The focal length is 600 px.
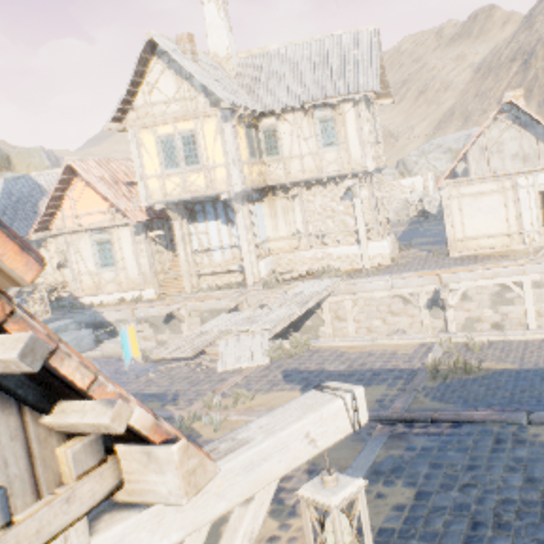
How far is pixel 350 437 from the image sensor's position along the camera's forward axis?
9424 millimetres

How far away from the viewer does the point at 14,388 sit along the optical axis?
2.01 m

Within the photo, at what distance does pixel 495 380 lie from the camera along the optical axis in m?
10.5

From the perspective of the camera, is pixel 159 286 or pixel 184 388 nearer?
pixel 184 388

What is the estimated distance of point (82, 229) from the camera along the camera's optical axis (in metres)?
27.0

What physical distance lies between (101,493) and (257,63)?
85.2 ft

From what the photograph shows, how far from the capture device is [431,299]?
21.2 meters

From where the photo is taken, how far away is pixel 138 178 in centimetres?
2386

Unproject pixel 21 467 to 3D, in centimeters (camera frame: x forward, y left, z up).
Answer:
(207, 78, -61)

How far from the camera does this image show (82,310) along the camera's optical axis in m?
25.8

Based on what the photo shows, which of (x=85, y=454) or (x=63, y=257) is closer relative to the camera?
(x=85, y=454)

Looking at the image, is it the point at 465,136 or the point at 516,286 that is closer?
the point at 516,286

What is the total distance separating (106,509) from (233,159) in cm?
2072

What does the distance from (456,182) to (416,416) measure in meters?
16.1

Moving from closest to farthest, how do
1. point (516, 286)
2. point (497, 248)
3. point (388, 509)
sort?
point (388, 509)
point (516, 286)
point (497, 248)

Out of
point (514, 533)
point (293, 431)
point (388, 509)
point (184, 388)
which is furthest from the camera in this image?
point (184, 388)

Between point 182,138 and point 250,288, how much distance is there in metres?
6.19

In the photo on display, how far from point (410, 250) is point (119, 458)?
26514 millimetres

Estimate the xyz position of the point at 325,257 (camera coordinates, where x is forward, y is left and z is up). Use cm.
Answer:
(2571, -241, 66)

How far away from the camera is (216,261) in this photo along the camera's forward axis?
2584 centimetres

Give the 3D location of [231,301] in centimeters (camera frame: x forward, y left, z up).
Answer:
(2213, 133, -99)

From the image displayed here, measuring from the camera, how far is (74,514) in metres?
2.17

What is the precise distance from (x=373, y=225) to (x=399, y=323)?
5.07m
